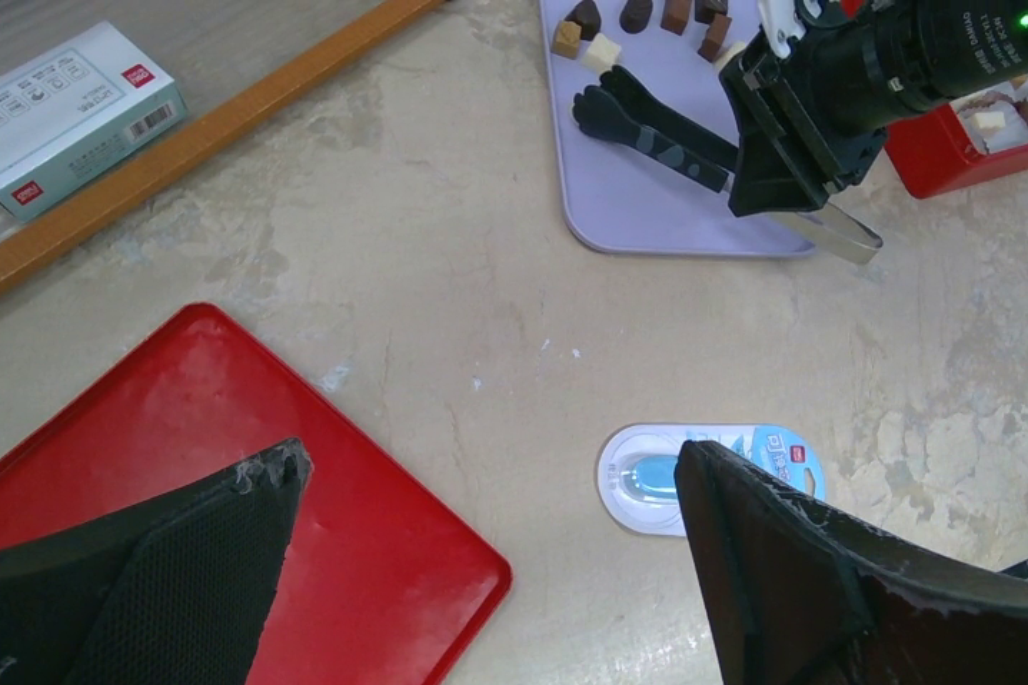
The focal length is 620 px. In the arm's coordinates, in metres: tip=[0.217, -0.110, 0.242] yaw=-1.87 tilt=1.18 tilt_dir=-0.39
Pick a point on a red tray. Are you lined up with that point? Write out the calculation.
Red tray: at (395, 582)
Where the gripper would land, going straight down: (431, 520)
Error right in the picture ≈ -0.018 m
Error up in the picture ≈ -0.034 m
Picture right, in the arm's axes = (cos(yaw), sin(yaw)) = (cos(-1.87), sin(-1.87)) = (-0.295, -0.956)
Picture up, in the arm's axes = (-sin(yaw), cos(yaw)) = (0.956, -0.295)
Move = error right * picture right + error up * picture up = -0.018 * (-0.295, -0.956) + (-0.034) * (0.956, -0.295) = (-0.027, 0.027) m
Target = tip + move = (0.217, -0.110) + (-0.027, 0.027) = (0.190, -0.083) m
Length of the move = sqrt((-0.027)^2 + 0.027^2) = 0.038 m
Lined up (within 0.02 m)? 0.038 >= 0.02, so no
